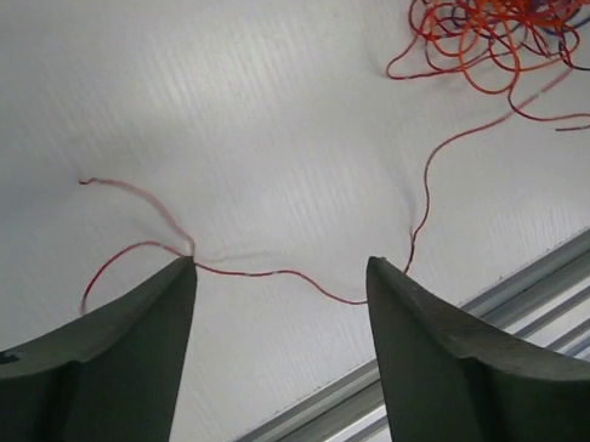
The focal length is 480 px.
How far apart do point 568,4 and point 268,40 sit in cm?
19.4

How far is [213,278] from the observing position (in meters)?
0.265

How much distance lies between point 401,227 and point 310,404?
0.427 feet

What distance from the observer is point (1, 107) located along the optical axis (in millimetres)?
207

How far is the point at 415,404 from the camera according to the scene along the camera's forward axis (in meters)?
0.099

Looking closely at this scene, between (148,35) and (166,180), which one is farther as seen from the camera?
(166,180)

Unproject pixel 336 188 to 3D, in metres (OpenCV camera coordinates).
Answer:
(0.022, -0.018, 0.277)

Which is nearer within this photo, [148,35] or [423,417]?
[423,417]

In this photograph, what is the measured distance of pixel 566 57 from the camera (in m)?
0.311

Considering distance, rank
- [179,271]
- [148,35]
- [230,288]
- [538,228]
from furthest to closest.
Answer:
[538,228]
[230,288]
[148,35]
[179,271]

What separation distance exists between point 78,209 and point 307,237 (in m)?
0.125

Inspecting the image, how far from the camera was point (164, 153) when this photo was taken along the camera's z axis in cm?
23.7

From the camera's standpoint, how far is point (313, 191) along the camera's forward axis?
27.2cm

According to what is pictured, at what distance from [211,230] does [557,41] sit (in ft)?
0.819

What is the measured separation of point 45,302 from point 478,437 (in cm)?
22.9

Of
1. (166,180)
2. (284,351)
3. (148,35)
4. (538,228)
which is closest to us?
(148,35)

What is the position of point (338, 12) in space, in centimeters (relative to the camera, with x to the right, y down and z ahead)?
(2.2, -11.0, 25.0)

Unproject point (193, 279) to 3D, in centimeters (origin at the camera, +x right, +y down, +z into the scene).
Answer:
(-3.3, 1.9, 15.1)

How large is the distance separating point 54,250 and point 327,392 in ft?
0.627

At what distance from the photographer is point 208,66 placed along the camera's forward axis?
23.4 centimetres

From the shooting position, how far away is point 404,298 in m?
0.108

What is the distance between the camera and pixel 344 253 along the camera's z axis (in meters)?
0.290
